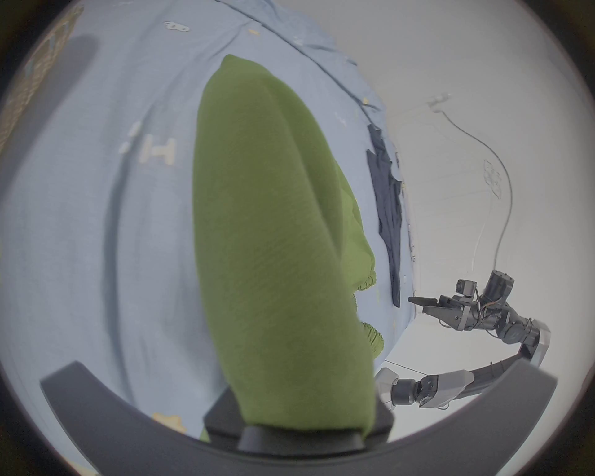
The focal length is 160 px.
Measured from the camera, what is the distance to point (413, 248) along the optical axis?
76.1cm

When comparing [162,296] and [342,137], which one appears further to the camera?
[342,137]

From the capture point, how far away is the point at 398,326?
501 mm

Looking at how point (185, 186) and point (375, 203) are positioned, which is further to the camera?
point (375, 203)

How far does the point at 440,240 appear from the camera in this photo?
0.672m

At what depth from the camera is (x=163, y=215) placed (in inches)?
3.96

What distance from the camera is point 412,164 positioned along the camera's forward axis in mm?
824

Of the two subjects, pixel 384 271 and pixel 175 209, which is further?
pixel 384 271

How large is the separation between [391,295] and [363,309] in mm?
213

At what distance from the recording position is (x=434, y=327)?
0.615m

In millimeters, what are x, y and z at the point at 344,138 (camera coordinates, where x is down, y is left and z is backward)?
(-249, -119, -352)

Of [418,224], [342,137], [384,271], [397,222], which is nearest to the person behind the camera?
[342,137]

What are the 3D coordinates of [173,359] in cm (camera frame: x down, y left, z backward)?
(9.7, 9.9, -8.7)

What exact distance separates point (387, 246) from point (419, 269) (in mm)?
526

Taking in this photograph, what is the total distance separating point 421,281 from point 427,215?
14.60 inches

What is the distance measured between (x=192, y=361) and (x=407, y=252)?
0.859 m

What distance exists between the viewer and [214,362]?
0.109 m

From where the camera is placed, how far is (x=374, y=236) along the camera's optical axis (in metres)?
0.384

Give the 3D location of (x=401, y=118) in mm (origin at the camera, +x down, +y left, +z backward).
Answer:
(-883, -766, -875)

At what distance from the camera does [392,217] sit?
519 mm

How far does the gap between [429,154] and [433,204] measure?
0.335 metres

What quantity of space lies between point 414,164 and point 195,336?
3.997 ft

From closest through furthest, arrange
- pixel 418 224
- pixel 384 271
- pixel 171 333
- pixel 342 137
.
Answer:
pixel 171 333 → pixel 342 137 → pixel 384 271 → pixel 418 224
